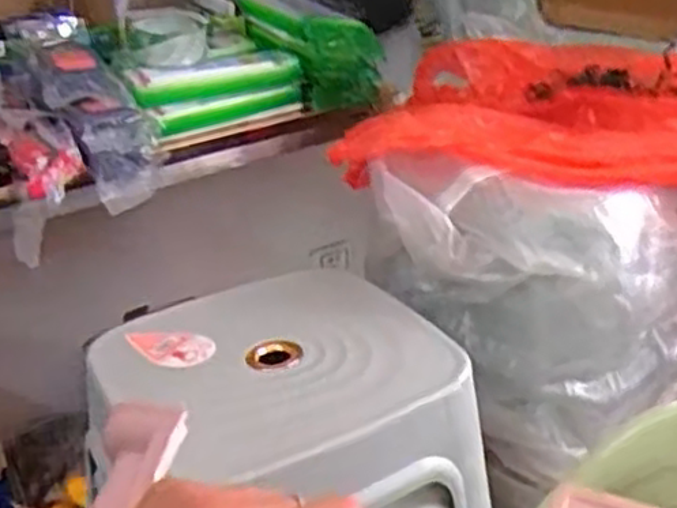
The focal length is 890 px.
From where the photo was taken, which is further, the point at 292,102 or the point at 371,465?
the point at 292,102

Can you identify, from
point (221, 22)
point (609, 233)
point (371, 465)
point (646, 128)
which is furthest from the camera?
point (221, 22)

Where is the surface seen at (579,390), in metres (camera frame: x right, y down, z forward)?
(0.215, 0.121, 0.787)

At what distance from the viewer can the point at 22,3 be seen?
3.592 ft

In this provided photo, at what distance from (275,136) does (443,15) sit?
47.4 centimetres

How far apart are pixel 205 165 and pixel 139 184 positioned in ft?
0.409

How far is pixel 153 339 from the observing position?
0.756m

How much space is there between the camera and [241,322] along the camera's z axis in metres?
0.766

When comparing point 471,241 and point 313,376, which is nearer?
point 313,376

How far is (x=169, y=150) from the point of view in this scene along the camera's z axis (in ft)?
3.093

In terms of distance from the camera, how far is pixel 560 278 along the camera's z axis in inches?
29.60

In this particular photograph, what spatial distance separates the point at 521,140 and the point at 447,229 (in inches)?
5.79

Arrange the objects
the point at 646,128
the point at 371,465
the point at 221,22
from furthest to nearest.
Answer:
the point at 221,22
the point at 646,128
the point at 371,465

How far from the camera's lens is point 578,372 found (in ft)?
2.526

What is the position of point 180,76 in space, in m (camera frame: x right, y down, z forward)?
(-0.166, -0.189, 0.951)

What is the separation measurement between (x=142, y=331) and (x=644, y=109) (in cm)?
50.5

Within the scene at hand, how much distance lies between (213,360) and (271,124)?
0.349 metres

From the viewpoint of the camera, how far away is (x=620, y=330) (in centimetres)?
74.3

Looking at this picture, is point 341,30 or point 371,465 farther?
point 341,30

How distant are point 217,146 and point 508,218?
0.362 m

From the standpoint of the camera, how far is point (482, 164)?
794 mm

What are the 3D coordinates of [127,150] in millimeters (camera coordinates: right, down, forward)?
(-196, -99, 854)

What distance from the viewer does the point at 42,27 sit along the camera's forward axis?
95.9 centimetres
